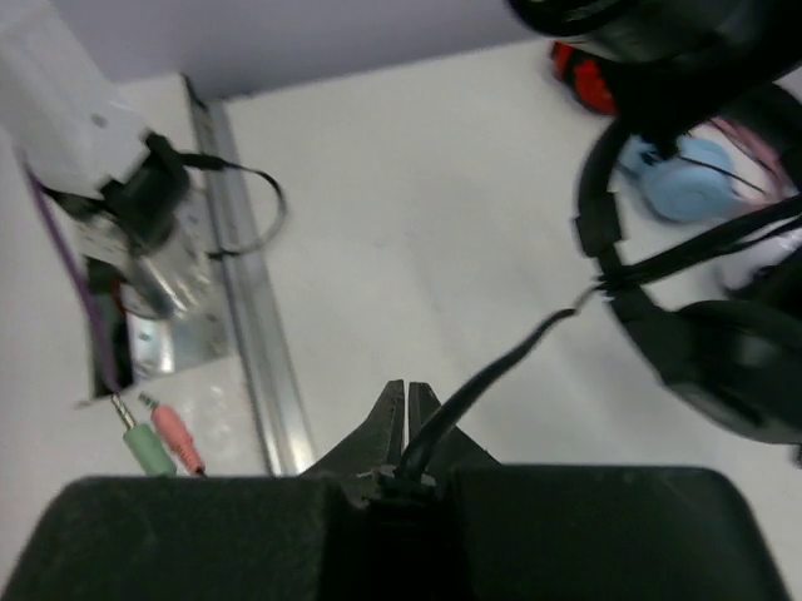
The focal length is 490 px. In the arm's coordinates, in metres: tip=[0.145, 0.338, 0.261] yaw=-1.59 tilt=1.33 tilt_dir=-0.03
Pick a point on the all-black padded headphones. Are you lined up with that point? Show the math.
All-black padded headphones: pixel (728, 356)
Where the gripper would land if lowered straight down: (384, 496)
Error right in the picture ≈ 0.142 m
Error up in the picture ≈ 0.029 m
Picture right, in the arm's axes = (cos(yaw), sin(yaw)) = (cos(-1.59), sin(-1.59)) = (-0.019, -1.000)
Picture up, in the arm's axes = (-sin(yaw), cos(yaw)) = (1.000, -0.019)
Move = error right * picture right + error up * picture up = 0.142 * (-0.019, -1.000) + 0.029 * (1.000, -0.019) = (0.026, -0.143) m
Goal = tip + move = (0.145, 0.338) + (0.026, -0.143) = (0.171, 0.195) m
Length of the move = sqrt(0.026^2 + (-0.143)^2) = 0.145 m
Lined up (within 0.02 m)? 0.145 >= 0.02, so no
